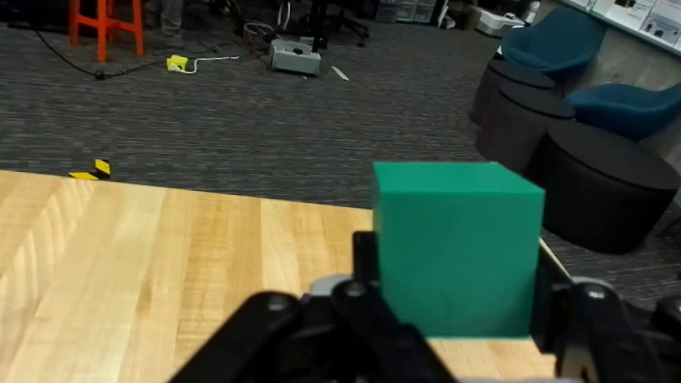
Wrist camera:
Along the viewing direction, how far away is the green cube at pixel (458,263)?
[A] 0.08 m
[B] 0.14 m
[B]

Along the viewing direction, how far away is pixel (51,30)?
[A] 2.88 m
[B] 1.74 m
[A]

Along the viewing direction, how far away is pixel (45,309)?
[A] 0.19 m
[B] 0.08 m
[C] 0.13 m
[D] 0.29 m
[D]

Along the viewing direction, how far away is pixel (660,137)?
[A] 3.14 m
[B] 1.77 m
[A]

